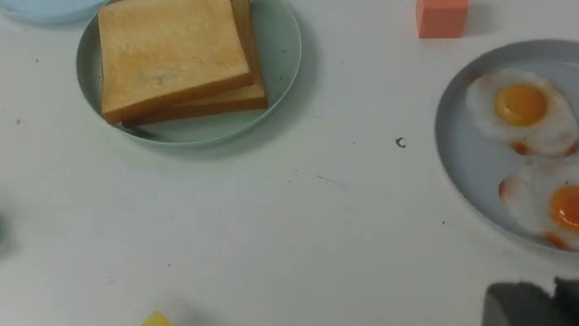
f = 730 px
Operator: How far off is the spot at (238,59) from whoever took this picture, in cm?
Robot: 54.9 centimeters
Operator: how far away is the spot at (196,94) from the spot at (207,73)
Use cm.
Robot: 1.8 centimeters
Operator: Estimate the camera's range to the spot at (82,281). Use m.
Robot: 0.515 meters
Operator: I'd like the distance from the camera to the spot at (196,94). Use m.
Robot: 0.550 meters
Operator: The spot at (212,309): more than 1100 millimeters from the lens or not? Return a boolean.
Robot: false
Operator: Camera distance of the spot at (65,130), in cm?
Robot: 58.4 centimeters
